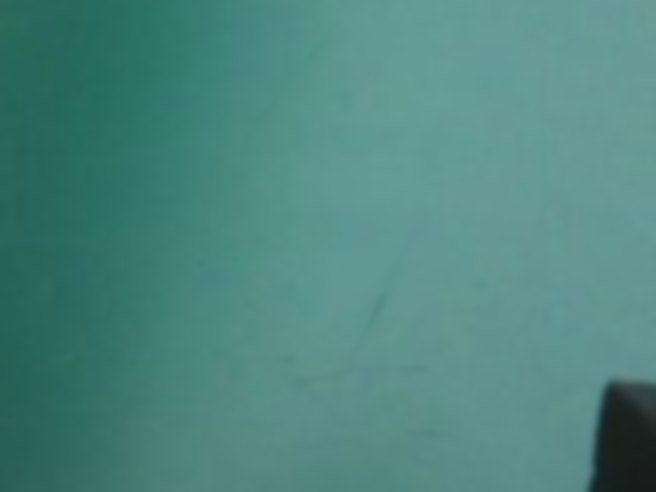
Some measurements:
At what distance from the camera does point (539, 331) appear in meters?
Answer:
Roughly 0.395 meters.
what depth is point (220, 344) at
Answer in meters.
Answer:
Roughly 0.395 meters.
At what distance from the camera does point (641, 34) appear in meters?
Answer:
Roughly 0.426 meters.
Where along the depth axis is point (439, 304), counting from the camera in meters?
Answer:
Roughly 0.398 meters.
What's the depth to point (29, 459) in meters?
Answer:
Roughly 0.385 meters.
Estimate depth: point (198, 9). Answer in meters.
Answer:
Roughly 0.433 meters.
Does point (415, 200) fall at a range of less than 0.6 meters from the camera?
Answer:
Yes.
